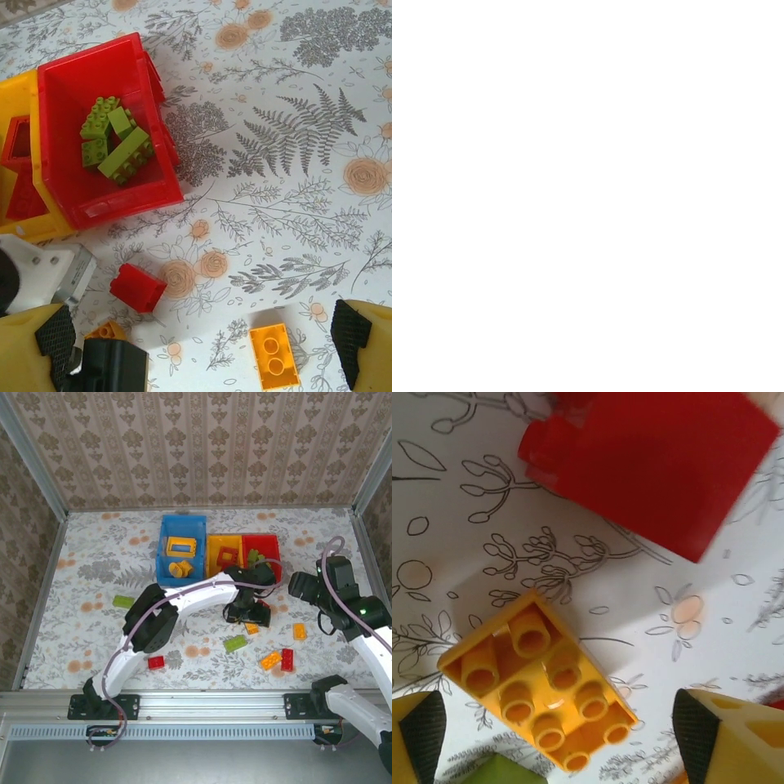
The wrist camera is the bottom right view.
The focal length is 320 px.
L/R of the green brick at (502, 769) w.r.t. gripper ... Left
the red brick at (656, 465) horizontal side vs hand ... Right
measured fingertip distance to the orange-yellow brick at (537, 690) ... 9 millimetres
